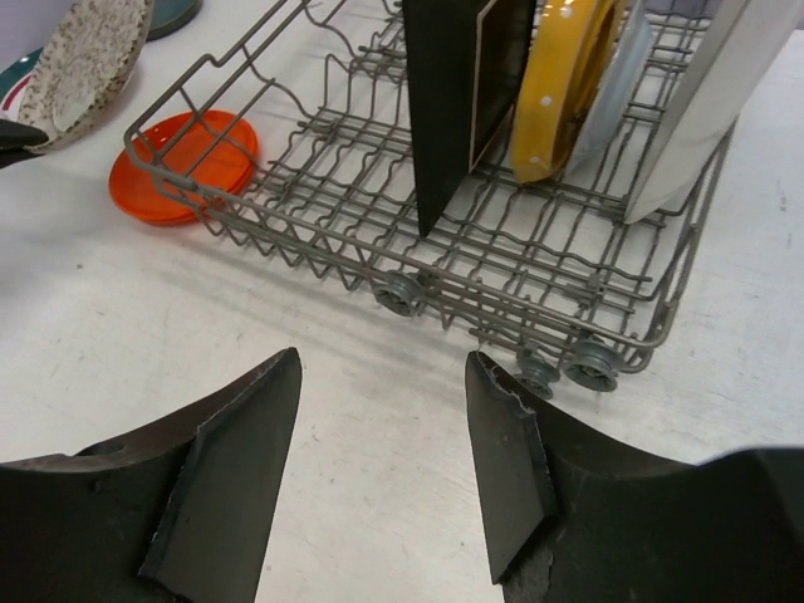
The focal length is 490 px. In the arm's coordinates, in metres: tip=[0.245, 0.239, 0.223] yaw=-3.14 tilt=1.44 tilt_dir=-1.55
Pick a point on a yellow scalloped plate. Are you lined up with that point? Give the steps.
Yellow scalloped plate: pixel (570, 53)
Spot straight below the gripper: (446, 497)
Error right in the picture ≈ 0.098 m
Error up in the picture ≈ 0.219 m
Picture right, in the arm's axes = (cos(yaw), sin(yaw)) = (cos(-3.14), sin(-3.14)) = (-1.000, -0.002)
Picture up, in the arm's axes = (-sin(yaw), cos(yaw)) = (0.002, -1.000)
Move = error right · picture right + error up · picture up = 0.098 · (-1.000, -0.002) + 0.219 · (0.002, -1.000) = (-0.098, -0.219) m
Goal = tip + move = (0.245, 0.239) + (-0.098, -0.219) = (0.147, 0.020) m
Distance to move = √((-0.098)² + (-0.219)²) = 0.240 m
Lined up (within 0.02 m)? 0.240 ≥ 0.02, so no
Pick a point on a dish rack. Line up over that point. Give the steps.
Dish rack: pixel (537, 266)
Spot straight below the gripper: (446, 497)
Error right in the picture ≈ 0.080 m
Error up in the picture ≈ 0.172 m
Picture right, in the arm's axes = (cos(yaw), sin(yaw)) = (cos(-3.14), sin(-3.14)) = (-1.000, -0.002)
Picture up, in the arm's axes = (-sin(yaw), cos(yaw)) = (0.002, -1.000)
Move = error right · picture right + error up · picture up = 0.080 · (-1.000, -0.002) + 0.172 · (0.002, -1.000) = (-0.080, -0.172) m
Goal = tip + move = (0.245, 0.239) + (-0.080, -0.172) = (0.165, 0.067) m
Distance to move = √((-0.080)² + (-0.172)²) = 0.190 m
Lined up before moving (within 0.02 m)? 0.190 ≥ 0.02, so no
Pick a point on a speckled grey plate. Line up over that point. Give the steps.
Speckled grey plate: pixel (84, 65)
Spot straight below the gripper: (446, 497)
Error right in the picture ≈ -0.260 m
Error up in the picture ≈ 0.299 m
Picture right, in the arm's axes = (cos(yaw), sin(yaw)) = (cos(-3.14), sin(-3.14)) = (-1.000, -0.002)
Picture up, in the arm's axes = (-sin(yaw), cos(yaw)) = (0.002, -1.000)
Move = error right · picture right + error up · picture up = -0.260 · (-1.000, -0.002) + 0.299 · (0.002, -1.000) = (0.261, -0.298) m
Goal = tip + move = (0.245, 0.239) + (0.261, -0.298) = (0.506, -0.059) m
Distance to move = √(0.261² + (-0.298)²) = 0.396 m
Lined up before moving (within 0.02 m)? 0.396 ≥ 0.02, so no
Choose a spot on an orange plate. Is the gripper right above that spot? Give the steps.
Orange plate: pixel (228, 166)
Spot straight below the gripper: (446, 497)
Error right in the picture ≈ -0.202 m
Error up in the picture ≈ 0.311 m
Picture right, in the arm's axes = (cos(yaw), sin(yaw)) = (cos(-3.14), sin(-3.14)) = (-1.000, -0.002)
Picture up, in the arm's axes = (-sin(yaw), cos(yaw)) = (0.002, -1.000)
Move = error right · picture right + error up · picture up = -0.202 · (-1.000, -0.002) + 0.311 · (0.002, -1.000) = (0.203, -0.311) m
Goal = tip + move = (0.245, 0.239) + (0.203, -0.311) = (0.448, -0.072) m
Distance to move = √(0.203² + (-0.311)²) = 0.371 m
Lined up (within 0.02 m)? 0.371 ≥ 0.02, so no
